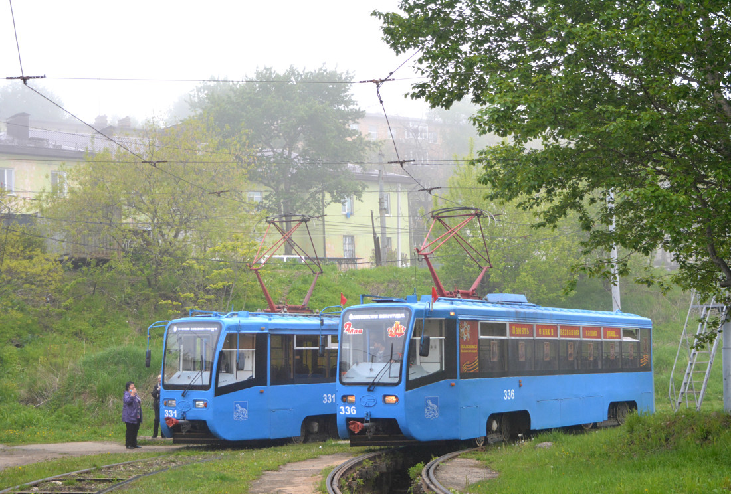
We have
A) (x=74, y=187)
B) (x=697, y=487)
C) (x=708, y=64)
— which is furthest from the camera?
(x=74, y=187)

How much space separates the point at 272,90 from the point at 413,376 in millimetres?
41680

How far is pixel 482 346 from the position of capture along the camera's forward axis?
598 inches

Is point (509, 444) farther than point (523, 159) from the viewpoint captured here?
Yes

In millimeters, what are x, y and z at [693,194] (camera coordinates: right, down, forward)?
(4587, -730, 10680)

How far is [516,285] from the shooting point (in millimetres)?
38531

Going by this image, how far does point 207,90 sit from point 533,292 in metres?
42.1

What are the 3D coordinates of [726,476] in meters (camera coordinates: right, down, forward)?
(4.18, 2.66, 8.84)

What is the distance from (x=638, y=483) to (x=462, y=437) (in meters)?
5.40

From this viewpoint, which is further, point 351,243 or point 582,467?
point 351,243

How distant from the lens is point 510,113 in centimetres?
1109

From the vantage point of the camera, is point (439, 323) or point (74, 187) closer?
point (439, 323)

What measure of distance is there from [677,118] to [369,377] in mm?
6763

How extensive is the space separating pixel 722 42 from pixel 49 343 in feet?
83.1

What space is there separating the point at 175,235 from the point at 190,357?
16.9 meters

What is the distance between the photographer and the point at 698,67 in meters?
10.4

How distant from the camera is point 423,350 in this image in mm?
13445

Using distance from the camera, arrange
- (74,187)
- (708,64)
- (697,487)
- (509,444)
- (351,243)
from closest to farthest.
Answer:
1. (697,487)
2. (708,64)
3. (509,444)
4. (74,187)
5. (351,243)

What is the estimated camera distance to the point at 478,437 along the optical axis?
49.3 feet

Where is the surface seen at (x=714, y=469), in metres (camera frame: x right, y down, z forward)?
(4.31, 2.75, 9.45)

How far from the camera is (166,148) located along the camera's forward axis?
108 ft

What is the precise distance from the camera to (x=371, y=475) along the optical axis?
1288 cm

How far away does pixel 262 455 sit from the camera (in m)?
15.0
